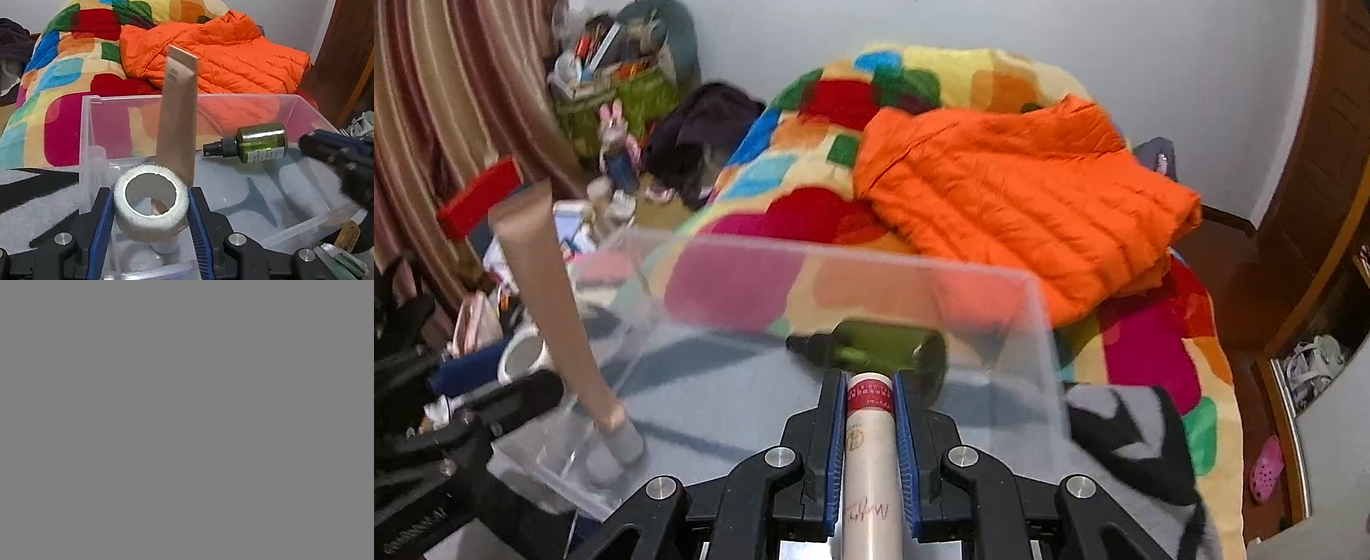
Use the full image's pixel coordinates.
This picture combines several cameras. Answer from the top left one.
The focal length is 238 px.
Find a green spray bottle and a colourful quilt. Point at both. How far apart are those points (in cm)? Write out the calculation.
Green spray bottle: pixel (252, 143), depth ≈ 23.8 cm
Colourful quilt: pixel (75, 71), depth ≈ 54.8 cm
Difference in the image plane ≈ 33.9 cm
Depth difference = 54.8 − 23.8 = 31.0 cm
Total distance = √(difference in the image plane² + depth difference²) = √(33.9² + 31.0²) = 45.9 cm
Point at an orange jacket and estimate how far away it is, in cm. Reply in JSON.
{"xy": [221, 56], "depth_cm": 51.5}
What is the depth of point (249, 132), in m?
0.243
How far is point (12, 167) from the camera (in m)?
0.350
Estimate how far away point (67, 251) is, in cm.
6.8
